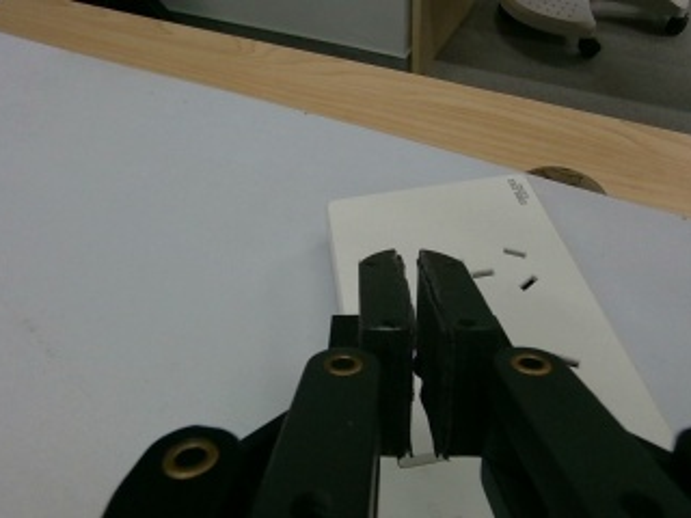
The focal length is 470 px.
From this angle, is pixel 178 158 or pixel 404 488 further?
pixel 178 158

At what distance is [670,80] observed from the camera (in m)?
1.365

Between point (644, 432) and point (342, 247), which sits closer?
point (644, 432)

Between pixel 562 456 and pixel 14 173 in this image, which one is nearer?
pixel 562 456

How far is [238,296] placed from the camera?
0.642 feet

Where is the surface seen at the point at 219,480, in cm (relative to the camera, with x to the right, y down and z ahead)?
(-1.4, 2.5, 5.4)

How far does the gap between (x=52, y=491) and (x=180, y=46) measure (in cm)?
34.0

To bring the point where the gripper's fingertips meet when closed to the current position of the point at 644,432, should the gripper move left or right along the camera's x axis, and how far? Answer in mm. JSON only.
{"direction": "right", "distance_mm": 67}

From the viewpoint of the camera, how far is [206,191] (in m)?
0.239

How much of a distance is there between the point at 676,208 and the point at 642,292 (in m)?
0.085

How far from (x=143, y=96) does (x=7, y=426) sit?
21.0 cm

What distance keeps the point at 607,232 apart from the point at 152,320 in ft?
0.649

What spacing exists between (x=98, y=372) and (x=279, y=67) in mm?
257

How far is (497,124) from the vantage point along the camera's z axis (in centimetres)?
28.9

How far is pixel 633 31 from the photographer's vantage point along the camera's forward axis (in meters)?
1.564

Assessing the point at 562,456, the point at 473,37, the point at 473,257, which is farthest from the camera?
the point at 473,37

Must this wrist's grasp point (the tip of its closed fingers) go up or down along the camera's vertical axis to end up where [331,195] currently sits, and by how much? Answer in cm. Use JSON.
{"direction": "up", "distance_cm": 4.0}

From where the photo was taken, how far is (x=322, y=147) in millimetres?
254

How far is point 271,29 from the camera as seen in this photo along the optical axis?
1553mm

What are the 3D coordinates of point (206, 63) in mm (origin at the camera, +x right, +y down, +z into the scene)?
(-106, -150, 363)

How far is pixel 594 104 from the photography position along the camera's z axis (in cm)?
132.1

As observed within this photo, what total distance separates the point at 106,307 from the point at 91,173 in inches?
3.70

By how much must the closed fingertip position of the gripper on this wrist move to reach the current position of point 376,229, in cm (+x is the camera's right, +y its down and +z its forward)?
(-0.2, -2.0, 6.8)

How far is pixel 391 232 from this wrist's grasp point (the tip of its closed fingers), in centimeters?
6.9

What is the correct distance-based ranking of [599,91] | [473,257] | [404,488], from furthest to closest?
[599,91], [473,257], [404,488]

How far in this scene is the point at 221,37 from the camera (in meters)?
0.388

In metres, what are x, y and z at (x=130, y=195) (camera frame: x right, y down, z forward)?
(-0.108, -0.032, 0.241)
